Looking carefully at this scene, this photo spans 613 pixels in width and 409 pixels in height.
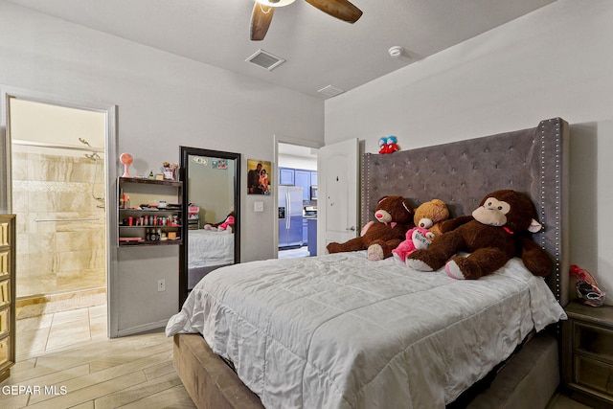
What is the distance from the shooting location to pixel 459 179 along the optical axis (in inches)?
103

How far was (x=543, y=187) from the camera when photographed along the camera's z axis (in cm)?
208

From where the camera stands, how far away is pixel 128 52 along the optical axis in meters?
2.74

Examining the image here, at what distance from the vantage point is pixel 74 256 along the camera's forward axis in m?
4.02

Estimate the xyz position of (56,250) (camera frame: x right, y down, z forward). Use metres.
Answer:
(-3.30, 0.61, 3.90)

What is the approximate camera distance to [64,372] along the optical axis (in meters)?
2.15

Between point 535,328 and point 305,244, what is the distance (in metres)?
6.10

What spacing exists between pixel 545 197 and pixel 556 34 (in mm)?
1248

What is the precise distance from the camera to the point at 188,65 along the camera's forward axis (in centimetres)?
307

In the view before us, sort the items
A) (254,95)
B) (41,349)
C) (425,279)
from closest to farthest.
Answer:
(425,279) < (41,349) < (254,95)

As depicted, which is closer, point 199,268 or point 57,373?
point 57,373

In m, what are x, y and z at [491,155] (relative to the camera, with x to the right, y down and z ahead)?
(1.52, -0.40, 2.42)

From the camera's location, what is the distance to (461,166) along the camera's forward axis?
262 cm

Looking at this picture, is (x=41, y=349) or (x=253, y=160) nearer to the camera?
(x=41, y=349)

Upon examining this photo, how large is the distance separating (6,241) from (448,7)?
3.63 metres

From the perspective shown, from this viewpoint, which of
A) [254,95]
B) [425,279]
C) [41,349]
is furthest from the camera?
[254,95]

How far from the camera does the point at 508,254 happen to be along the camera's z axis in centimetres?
205

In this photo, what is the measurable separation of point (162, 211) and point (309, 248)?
403 centimetres

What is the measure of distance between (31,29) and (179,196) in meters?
1.71

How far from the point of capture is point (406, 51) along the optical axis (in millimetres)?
2881

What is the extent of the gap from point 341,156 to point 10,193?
3.18 meters

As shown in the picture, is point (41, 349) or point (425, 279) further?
point (41, 349)

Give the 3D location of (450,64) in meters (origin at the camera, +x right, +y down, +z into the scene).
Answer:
(1.38, -1.34, 2.82)
